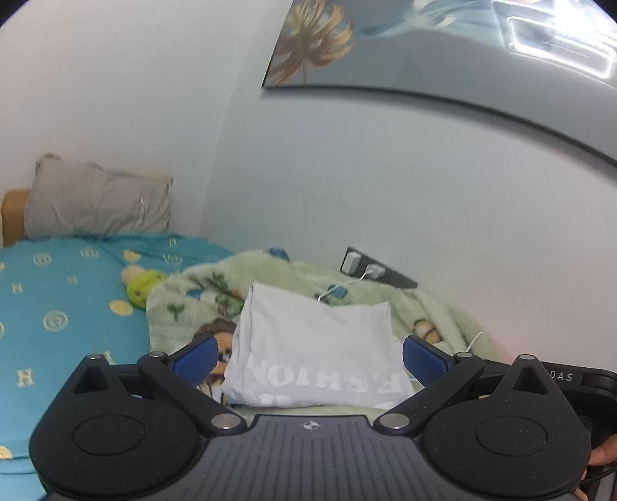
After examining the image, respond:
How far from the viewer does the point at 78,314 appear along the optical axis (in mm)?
540

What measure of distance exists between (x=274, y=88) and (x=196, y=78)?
445mm

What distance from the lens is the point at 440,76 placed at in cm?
62.0

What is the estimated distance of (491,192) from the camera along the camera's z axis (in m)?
0.61

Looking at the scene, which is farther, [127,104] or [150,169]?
[150,169]

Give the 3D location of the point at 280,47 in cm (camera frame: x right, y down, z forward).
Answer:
(-13.8, -101.2, 102.5)

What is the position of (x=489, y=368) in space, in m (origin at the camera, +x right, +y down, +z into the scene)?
(0.063, 0.036, 0.084)

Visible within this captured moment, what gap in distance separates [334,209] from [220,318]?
575 millimetres

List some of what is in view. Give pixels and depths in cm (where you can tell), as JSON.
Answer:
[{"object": "wall socket", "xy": [366, 268], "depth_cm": 84.9}, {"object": "yellow-green toy", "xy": [145, 287]}, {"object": "folded white garment", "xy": [315, 351], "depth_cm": 43.7}, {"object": "grey pillow", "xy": [96, 204], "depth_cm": 88.7}, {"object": "green cartoon-print blanket", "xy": [193, 297], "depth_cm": 57.1}, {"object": "teal sheet", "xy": [57, 309]}]

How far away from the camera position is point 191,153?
52.04 inches

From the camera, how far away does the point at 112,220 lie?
0.95 m

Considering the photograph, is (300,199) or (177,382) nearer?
(177,382)

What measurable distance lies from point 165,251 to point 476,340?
3.561ft

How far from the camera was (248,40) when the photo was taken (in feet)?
3.91

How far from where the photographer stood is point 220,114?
1.33 meters

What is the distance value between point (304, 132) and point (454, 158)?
58.1 centimetres

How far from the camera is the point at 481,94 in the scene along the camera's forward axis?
555mm

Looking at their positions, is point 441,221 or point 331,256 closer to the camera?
point 441,221
